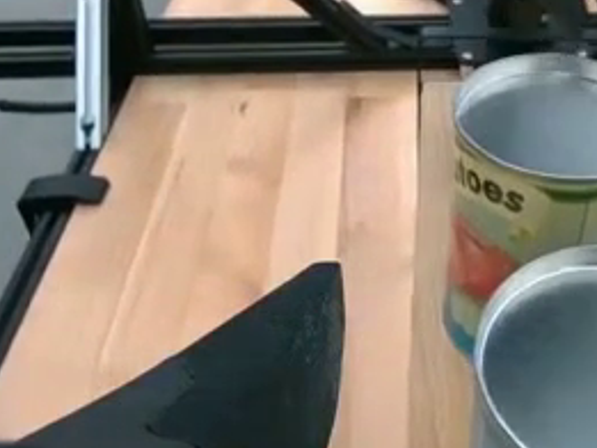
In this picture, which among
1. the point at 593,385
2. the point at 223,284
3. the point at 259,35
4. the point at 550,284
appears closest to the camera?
the point at 593,385

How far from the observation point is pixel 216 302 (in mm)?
506

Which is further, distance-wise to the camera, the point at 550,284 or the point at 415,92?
the point at 415,92

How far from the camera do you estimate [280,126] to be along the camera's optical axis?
637 millimetres

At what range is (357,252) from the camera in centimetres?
52.3

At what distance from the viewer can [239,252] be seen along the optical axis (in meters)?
0.54

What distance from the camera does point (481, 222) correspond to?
0.741 feet

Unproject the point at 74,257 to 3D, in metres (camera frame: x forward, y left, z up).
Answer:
(0.552, 0.149, -0.021)

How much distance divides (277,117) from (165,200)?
124 mm

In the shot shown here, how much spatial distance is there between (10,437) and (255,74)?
372 mm

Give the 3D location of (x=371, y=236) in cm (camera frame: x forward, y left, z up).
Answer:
(53.3, -5.3, -0.9)

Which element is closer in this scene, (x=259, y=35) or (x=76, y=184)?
(x=76, y=184)

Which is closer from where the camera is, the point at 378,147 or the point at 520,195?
the point at 520,195

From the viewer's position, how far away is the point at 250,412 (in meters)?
0.07

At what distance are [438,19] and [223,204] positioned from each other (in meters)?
0.30

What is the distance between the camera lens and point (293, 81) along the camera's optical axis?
68.8 cm

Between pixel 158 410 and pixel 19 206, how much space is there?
0.56m

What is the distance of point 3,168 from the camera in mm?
2065

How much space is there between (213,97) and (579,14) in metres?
0.55

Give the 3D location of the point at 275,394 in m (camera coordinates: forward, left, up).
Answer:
(0.077, 0.002, -0.017)

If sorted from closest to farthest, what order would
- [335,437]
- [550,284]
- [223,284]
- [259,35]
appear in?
1. [550,284]
2. [335,437]
3. [223,284]
4. [259,35]

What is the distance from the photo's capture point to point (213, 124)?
64.9cm
